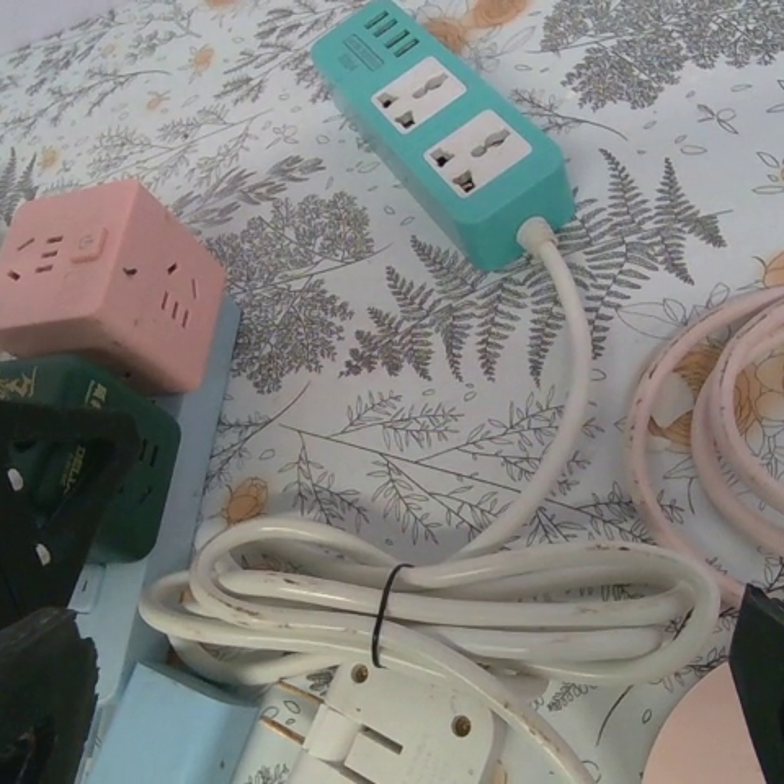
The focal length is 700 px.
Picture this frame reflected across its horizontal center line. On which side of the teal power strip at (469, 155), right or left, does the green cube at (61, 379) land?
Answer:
left
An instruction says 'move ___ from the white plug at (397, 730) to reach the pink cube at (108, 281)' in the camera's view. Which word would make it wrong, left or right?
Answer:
right
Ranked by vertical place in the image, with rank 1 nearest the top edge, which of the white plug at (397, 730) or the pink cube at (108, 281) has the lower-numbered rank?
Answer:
the pink cube
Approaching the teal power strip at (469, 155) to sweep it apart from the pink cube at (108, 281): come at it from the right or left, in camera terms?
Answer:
left
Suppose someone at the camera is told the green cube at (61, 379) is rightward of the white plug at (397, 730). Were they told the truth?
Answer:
no
